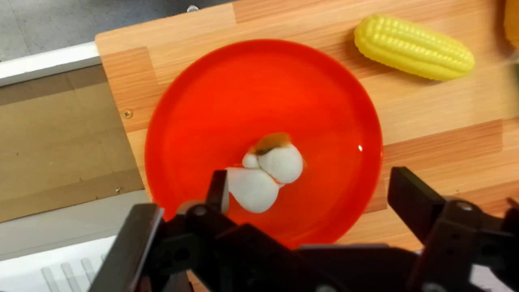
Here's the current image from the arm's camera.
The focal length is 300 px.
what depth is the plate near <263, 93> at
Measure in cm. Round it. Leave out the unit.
25
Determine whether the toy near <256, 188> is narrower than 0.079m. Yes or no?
yes
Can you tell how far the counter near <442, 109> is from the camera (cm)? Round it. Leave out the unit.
26
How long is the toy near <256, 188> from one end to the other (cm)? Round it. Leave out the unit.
7
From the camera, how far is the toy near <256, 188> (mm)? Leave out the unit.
238
